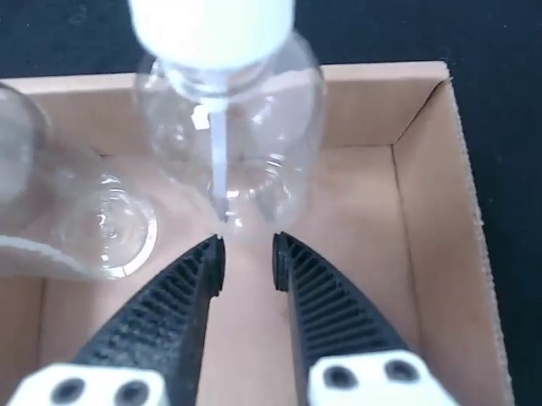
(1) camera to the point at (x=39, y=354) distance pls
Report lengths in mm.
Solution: About 146 mm.
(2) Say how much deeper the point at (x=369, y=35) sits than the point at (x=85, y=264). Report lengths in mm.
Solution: About 29 mm.
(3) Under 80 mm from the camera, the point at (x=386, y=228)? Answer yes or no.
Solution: No.
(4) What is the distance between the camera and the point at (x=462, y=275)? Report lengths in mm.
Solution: About 114 mm.
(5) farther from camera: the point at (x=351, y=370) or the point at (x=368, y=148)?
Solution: The point at (x=368, y=148).
